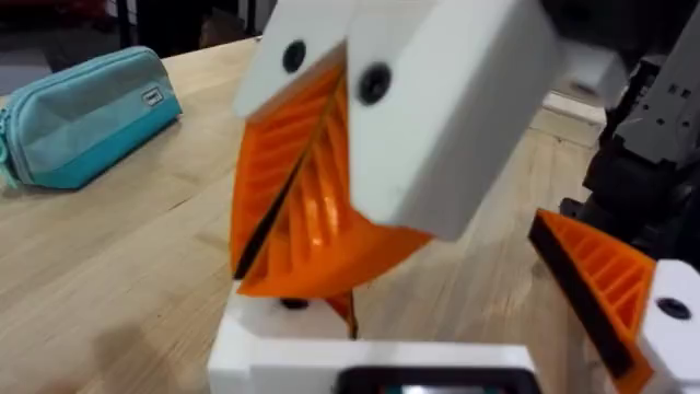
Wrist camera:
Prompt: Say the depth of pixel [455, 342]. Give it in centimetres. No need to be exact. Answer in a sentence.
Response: The z-distance from the camera to pixel [455, 342] is 34 cm.

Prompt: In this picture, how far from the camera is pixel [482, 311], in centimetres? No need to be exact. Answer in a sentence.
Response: Pixel [482, 311] appears at a camera distance of 37 cm.

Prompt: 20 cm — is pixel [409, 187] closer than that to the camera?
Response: yes

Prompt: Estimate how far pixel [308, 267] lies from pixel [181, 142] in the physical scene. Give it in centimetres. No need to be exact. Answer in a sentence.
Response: In the real scene, pixel [181, 142] and pixel [308, 267] are separated by 44 cm, point to point.

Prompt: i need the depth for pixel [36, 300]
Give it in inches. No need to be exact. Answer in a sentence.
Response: The camera is separated from pixel [36, 300] by 12 in.

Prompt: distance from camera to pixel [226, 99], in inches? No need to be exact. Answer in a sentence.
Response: Pixel [226, 99] has a depth from the camera of 25 in.

